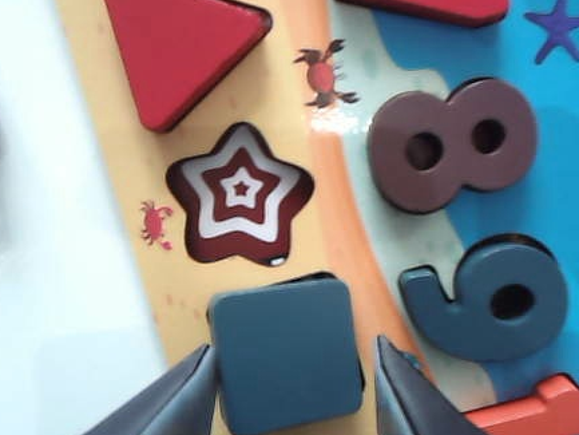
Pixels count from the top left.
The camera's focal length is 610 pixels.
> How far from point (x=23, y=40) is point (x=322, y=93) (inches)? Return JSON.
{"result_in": 3}
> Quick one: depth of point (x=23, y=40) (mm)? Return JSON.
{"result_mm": 151}
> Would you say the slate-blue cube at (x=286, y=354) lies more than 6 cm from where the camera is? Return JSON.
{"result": true}
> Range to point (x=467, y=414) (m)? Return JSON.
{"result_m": 0.15}
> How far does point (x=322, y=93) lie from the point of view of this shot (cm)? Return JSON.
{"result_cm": 15}
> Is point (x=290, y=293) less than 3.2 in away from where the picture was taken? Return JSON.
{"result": false}
